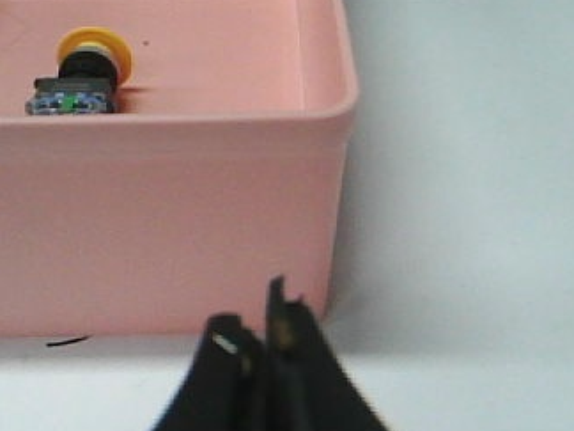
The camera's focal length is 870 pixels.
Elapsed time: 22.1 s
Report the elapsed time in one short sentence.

The elapsed time is 22.1 s.

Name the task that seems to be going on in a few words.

Picking or placing an object in a bin

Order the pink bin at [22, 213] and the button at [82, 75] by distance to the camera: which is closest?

Going with the pink bin.

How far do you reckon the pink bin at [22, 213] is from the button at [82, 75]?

Straight line: 150 millimeters.

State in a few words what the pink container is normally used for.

Holding or storing items

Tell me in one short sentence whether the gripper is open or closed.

The gripper looks closed, with its tips close together.

